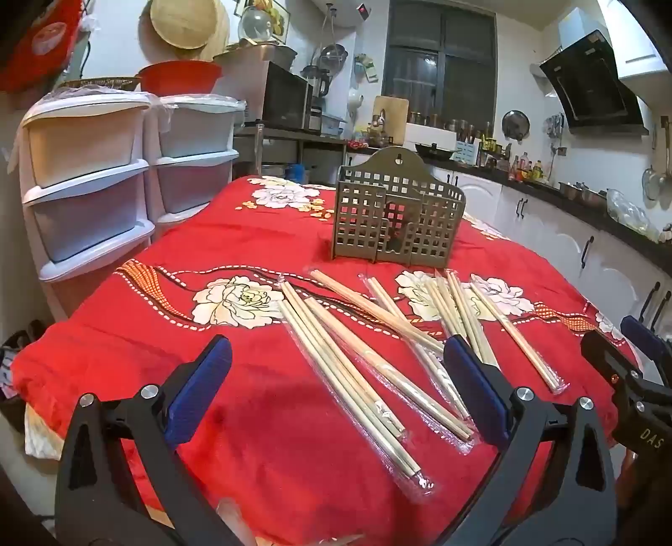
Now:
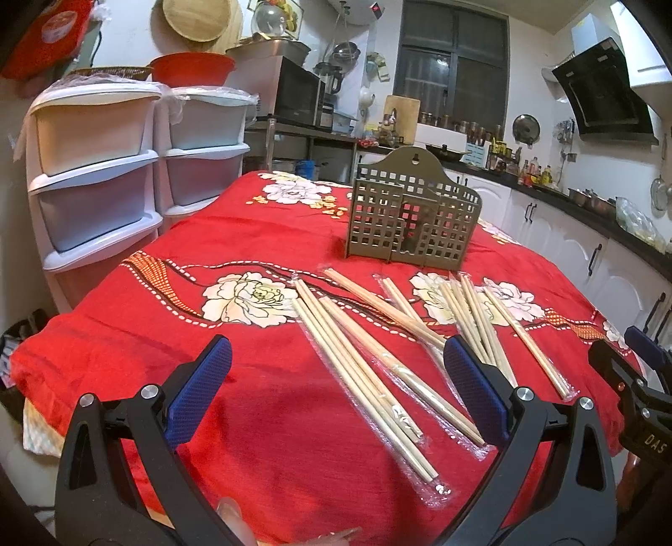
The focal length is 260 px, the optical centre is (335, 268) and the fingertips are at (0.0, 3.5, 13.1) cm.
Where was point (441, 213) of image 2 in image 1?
[426, 211]
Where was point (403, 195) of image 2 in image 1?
[387, 196]
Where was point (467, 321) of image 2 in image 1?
[452, 318]
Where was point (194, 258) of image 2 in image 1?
[184, 264]
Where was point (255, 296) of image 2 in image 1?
[242, 299]
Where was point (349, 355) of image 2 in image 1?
[333, 354]
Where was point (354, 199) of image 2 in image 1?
[338, 201]
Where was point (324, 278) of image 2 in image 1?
[310, 280]
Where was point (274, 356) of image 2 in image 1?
[260, 356]
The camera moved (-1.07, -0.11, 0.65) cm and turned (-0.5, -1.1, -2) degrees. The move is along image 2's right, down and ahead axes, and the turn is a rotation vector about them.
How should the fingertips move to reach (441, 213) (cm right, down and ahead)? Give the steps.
Same point in image 1: (426, 211)
Lens distortion: small
With the camera's turn undone = (426, 211) rotated by (0.5, 1.1, 2) degrees = (434, 212)
Shift in x = 434 − 441 = -7 px, too small to triangulate
Estimated depth ≈ 31.9 cm
Right of the camera ≈ 14.1 cm
Down from the camera ≈ -7.3 cm
From the fingertips = (right, down, depth) − fingertips = (14.1, -7.3, 31.9) − (0.0, 3.5, 13.1) = (14.1, -10.8, 18.8) cm
If I closed now, would that point be between the fingertips? no
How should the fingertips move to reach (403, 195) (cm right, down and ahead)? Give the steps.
Same point in image 1: (387, 196)
Lens distortion: small
With the camera's turn undone = (387, 196) rotated by (0.5, 1.1, 2) degrees = (395, 195)
Shift in x = 395 − 403 = -8 px, too small to triangulate
Estimated depth ≈ 31.0 cm
Right of the camera ≈ 8.6 cm
Down from the camera ≈ -9.1 cm
From the fingertips = (right, down, depth) − fingertips = (8.6, -9.1, 31.0) − (0.0, 3.5, 13.1) = (8.6, -12.6, 17.9) cm
If I closed now, would that point be between the fingertips? no
